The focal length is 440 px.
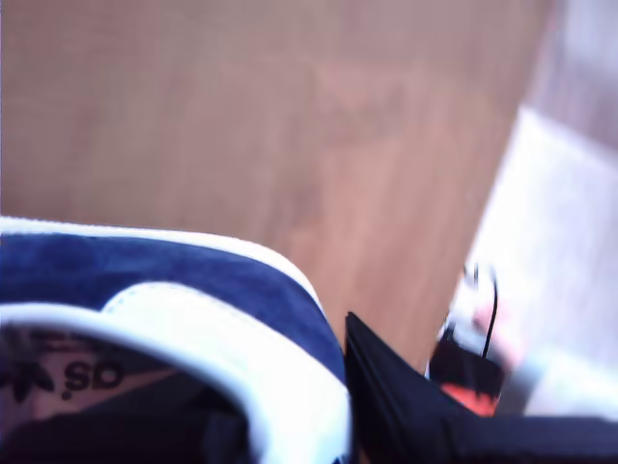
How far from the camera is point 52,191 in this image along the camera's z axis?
16.9 cm

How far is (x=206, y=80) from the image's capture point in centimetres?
17.6

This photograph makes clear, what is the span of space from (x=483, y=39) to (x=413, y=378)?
0.572 feet

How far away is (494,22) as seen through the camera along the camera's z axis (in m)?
0.205

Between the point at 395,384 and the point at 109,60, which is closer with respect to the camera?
the point at 395,384

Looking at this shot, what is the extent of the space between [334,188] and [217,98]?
0.062 meters

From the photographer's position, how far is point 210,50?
0.175m

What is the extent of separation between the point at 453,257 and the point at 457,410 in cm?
14.4

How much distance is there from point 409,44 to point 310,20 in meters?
0.046

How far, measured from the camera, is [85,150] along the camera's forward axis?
169 millimetres

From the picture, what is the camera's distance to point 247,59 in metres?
0.178

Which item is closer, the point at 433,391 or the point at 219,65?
the point at 433,391

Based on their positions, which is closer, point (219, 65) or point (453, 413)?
point (453, 413)

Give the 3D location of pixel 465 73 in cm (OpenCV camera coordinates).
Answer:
(7.0, -7.3, 20.4)

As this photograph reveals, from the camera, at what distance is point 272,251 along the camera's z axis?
0.631 feet

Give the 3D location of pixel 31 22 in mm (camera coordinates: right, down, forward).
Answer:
(-102, -75, 158)

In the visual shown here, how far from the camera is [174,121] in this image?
0.574 feet
